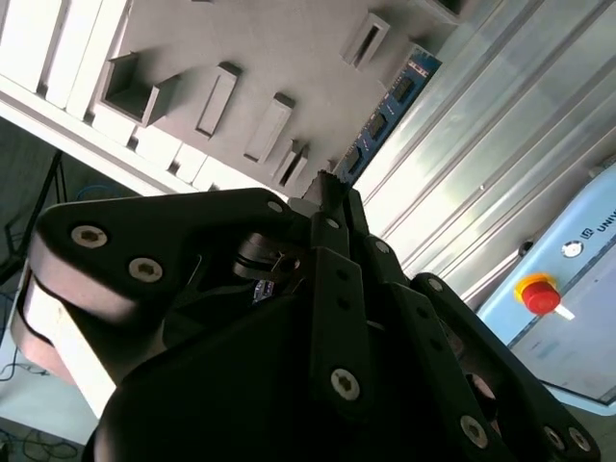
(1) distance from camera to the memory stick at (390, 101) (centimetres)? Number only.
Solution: 15.3
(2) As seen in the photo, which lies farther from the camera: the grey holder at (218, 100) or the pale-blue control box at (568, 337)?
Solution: pale-blue control box
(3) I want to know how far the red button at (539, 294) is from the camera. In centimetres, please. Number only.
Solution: 33.1
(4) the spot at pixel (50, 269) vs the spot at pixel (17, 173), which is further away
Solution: spot at pixel (17, 173)
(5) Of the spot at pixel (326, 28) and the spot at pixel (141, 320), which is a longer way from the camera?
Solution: spot at pixel (326, 28)
